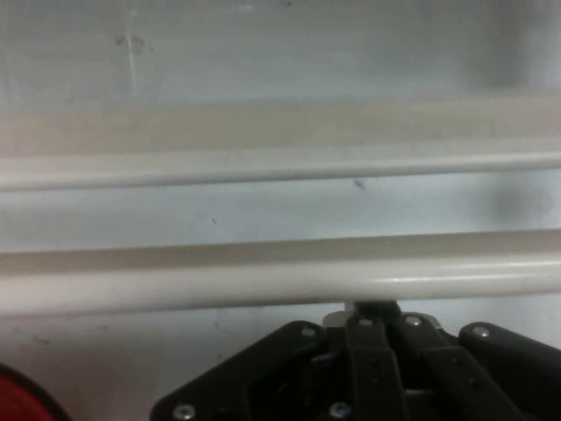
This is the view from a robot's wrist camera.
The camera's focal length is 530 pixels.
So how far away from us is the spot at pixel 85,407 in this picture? I'd estimate 267 mm.
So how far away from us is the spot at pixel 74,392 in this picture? I'd estimate 266 mm.
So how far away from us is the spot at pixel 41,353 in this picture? I'd estimate 264 mm.
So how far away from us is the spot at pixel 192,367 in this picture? I'd estimate 265 mm.
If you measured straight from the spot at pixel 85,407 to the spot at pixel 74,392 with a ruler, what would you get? Just about 9 mm.
